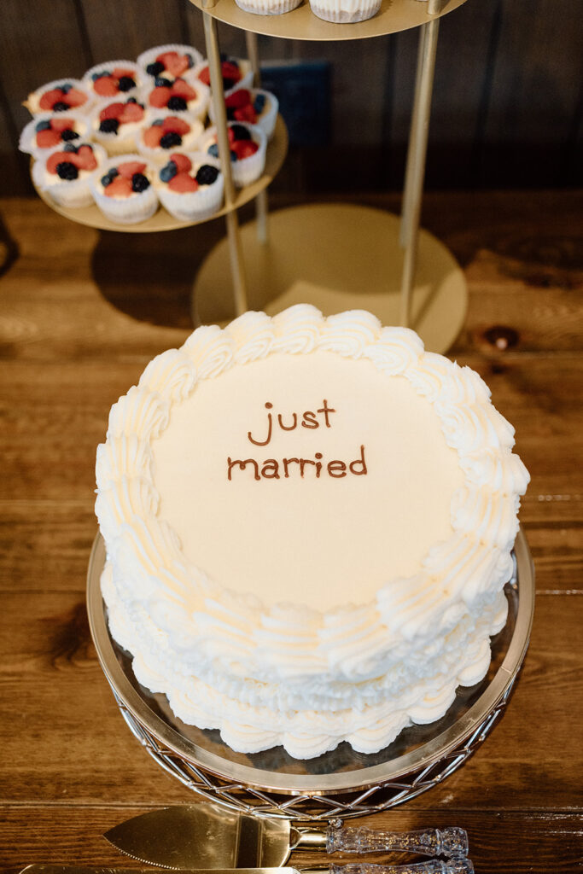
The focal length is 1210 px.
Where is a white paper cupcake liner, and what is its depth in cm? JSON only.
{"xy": [64, 187], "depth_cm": 93.2}
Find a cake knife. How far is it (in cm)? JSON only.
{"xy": [258, 840], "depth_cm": 74.0}
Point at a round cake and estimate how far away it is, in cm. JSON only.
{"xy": [306, 529], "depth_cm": 71.2}
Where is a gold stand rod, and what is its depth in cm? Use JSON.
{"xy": [417, 162], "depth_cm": 91.6}
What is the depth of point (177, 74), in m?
1.005
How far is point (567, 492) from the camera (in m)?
0.923
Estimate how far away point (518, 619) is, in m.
0.771
